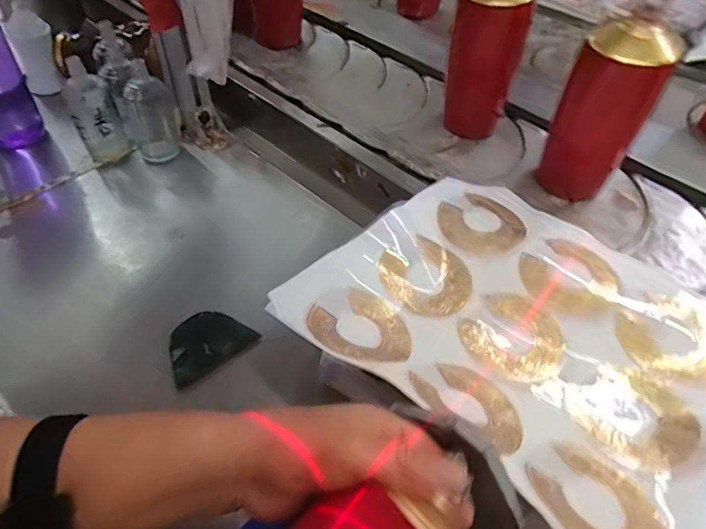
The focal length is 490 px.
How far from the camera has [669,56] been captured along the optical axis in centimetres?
44.1

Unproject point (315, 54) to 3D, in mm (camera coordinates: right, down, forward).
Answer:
(-60, -326, 754)

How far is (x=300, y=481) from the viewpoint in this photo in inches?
9.74

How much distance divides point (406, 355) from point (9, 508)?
26.8cm

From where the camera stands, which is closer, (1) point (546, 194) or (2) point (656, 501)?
(2) point (656, 501)

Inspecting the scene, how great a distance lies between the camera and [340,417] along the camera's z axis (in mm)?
266

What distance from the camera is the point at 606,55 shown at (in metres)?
0.46

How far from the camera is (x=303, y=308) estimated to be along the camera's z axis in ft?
1.28

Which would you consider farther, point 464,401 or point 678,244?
point 678,244

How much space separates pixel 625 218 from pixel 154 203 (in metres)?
0.56

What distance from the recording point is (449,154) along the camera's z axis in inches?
24.37

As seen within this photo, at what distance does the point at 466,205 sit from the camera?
0.50m

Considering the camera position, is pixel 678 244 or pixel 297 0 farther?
pixel 297 0

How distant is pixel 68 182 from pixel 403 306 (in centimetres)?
45.7

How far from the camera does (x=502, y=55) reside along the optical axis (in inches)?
21.62

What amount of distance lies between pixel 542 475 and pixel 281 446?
176 millimetres

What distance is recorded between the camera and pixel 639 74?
1.502ft

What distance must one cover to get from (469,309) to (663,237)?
256 mm

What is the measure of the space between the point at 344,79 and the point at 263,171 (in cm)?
19.9

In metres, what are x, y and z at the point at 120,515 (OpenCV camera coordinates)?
(-0.117, 0.127, 0.238)

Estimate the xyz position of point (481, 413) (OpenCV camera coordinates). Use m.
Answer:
(0.089, 0.105, 0.352)

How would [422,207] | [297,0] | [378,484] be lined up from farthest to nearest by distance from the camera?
[297,0] → [422,207] → [378,484]

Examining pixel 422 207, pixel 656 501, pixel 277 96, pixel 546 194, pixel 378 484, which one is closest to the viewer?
pixel 378 484
